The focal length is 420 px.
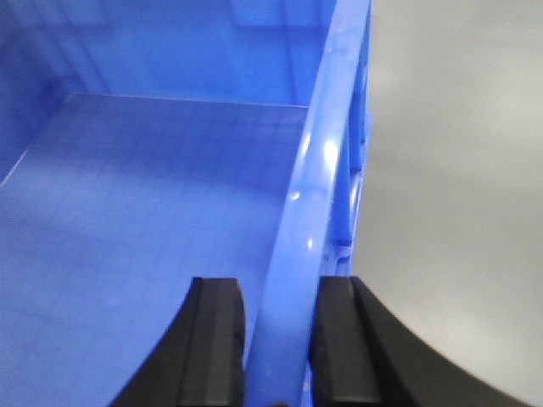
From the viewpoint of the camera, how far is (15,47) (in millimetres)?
407

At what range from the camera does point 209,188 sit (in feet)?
1.126

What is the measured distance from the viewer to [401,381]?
2.67 inches

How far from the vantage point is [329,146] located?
0.125 m

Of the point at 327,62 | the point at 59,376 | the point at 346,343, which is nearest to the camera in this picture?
the point at 346,343

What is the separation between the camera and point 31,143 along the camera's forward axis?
40.4 centimetres

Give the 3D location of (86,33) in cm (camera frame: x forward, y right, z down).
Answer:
(35.9, -15.5, -13.3)

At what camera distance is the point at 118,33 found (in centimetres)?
34.1

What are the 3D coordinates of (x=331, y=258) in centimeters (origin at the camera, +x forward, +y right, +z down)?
(27.4, 4.1, 4.5)

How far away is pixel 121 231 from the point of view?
1.091 ft

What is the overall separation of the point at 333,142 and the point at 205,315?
0.205ft

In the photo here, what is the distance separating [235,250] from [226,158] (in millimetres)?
88

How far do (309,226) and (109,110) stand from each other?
35.2cm

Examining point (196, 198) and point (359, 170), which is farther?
point (359, 170)

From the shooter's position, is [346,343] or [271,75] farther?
[271,75]

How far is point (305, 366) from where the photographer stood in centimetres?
10.4

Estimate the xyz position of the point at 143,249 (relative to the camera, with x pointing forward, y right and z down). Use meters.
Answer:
(0.320, -0.095, 0.046)

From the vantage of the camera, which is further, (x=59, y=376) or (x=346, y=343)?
(x=59, y=376)

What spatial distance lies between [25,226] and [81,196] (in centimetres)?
5.1

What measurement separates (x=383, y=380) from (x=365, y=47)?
0.193 meters

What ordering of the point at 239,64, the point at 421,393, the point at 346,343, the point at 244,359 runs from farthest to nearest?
the point at 239,64 → the point at 244,359 → the point at 346,343 → the point at 421,393

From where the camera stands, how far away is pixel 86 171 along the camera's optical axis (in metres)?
0.373

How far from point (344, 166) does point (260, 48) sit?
186 millimetres
